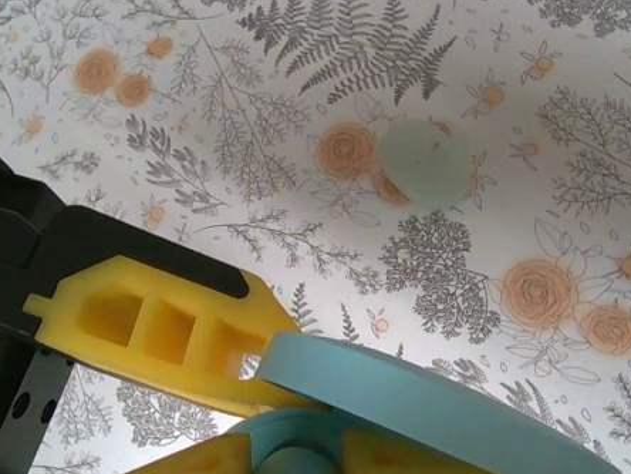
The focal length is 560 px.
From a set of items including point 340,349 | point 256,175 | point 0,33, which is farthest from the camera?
point 0,33

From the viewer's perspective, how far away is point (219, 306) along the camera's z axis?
0.106 meters

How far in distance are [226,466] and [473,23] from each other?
36.6 centimetres

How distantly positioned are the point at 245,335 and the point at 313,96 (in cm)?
30.2

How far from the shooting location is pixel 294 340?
0.088m

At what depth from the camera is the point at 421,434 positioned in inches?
2.93

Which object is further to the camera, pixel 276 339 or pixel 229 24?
pixel 229 24

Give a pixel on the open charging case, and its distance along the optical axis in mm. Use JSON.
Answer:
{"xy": [441, 417], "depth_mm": 75}

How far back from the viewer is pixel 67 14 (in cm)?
45.5

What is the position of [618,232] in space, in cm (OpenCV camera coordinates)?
(17.3, -0.2, 32.4)

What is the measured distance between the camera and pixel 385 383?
0.252 feet

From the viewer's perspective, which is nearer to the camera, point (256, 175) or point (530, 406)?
point (530, 406)

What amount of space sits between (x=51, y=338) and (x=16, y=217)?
0.024 meters

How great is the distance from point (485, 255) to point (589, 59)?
14.1cm

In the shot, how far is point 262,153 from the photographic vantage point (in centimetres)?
38.4

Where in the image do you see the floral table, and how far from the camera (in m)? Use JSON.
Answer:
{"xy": [256, 47], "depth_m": 0.407}

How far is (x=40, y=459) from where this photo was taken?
36.1cm

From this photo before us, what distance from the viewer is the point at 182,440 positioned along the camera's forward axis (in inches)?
13.55

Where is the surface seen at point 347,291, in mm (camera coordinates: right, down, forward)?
(20, 34, 347)
